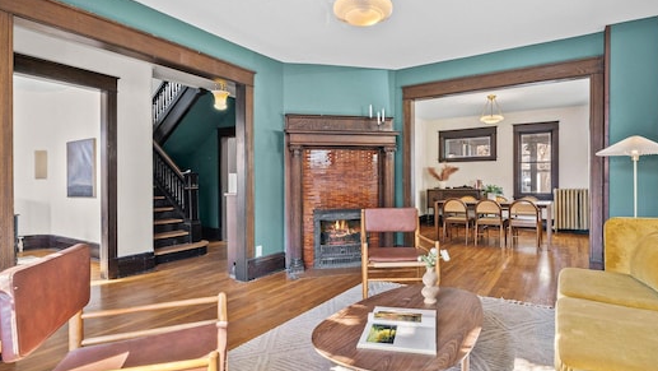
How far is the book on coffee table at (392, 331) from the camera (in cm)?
174.2
